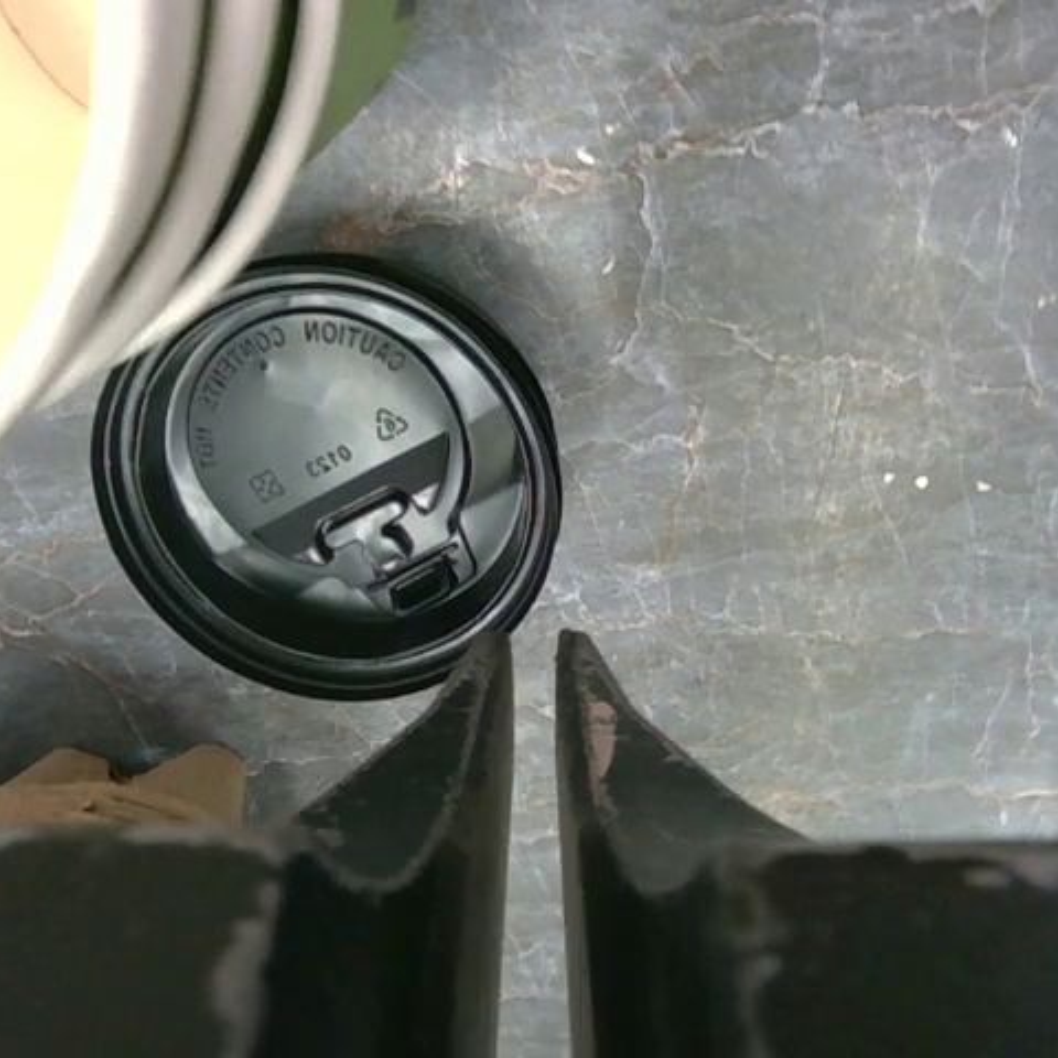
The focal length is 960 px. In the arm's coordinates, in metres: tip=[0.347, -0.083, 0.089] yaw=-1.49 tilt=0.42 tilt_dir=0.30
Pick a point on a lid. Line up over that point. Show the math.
Lid: at (331, 479)
Spot straight below the gripper: (559, 500)
Offset right in the picture ~ -0.048 m
Offset up in the picture ~ 0.002 m
Picture right, in the arm's axes = (cos(yaw), sin(yaw)) = (cos(-1.49), sin(-1.49)) = (0.081, -0.997)
Picture up, in the arm's axes = (-sin(yaw), cos(yaw)) = (0.997, 0.081)
Move = offset right * picture right + offset up * picture up = -0.048 * (0.081, -0.997) + 0.002 * (0.997, 0.081) = (-0.002, 0.048) m
Target = tip + move = (0.347, -0.083) + (-0.002, 0.048) = (0.345, -0.035) m
Distance to move = sqrt((-0.002)**2 + 0.048**2) = 0.048 m
Lined up before the move (within 0.02 m)? 0.048 >= 0.02, so no
